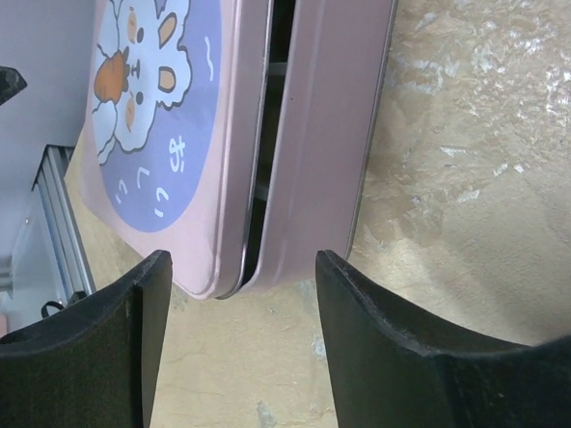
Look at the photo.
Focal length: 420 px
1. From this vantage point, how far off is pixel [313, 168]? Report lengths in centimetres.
The camera sees pixel [313, 168] at a depth of 16.8 cm.
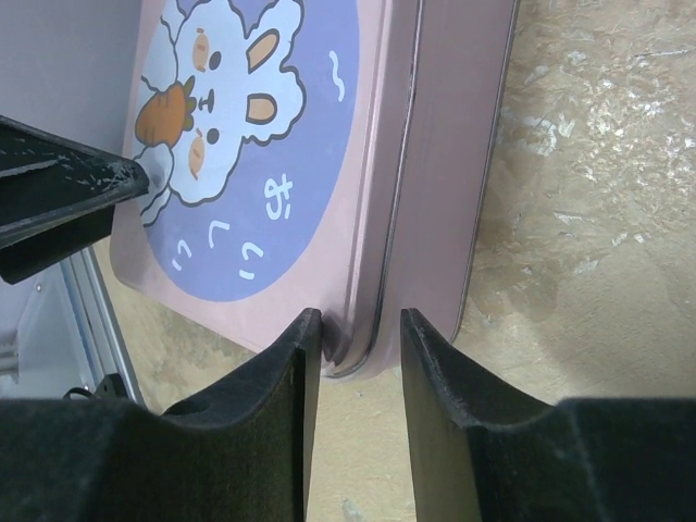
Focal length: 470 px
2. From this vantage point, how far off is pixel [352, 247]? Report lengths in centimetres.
The camera sees pixel [352, 247] at a depth of 14.3 cm.
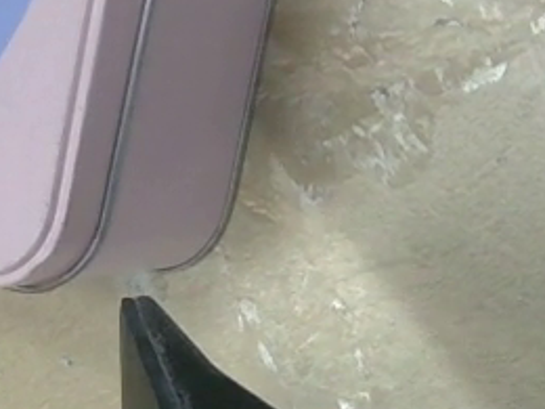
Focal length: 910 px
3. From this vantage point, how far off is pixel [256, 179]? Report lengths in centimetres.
The camera sees pixel [256, 179] at a depth of 21.3 cm.
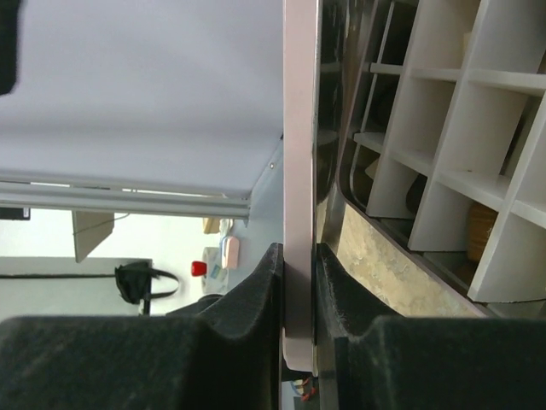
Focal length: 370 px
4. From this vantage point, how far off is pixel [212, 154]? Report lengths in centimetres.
The camera sees pixel [212, 154] at a depth of 59.5 cm.
